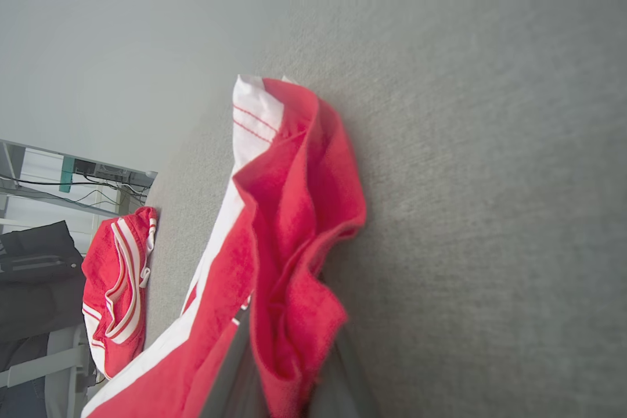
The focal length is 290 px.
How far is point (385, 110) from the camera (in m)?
0.087
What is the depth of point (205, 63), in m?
0.545
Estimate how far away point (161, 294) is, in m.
0.263
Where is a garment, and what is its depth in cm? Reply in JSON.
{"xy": [114, 265], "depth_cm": 37.2}
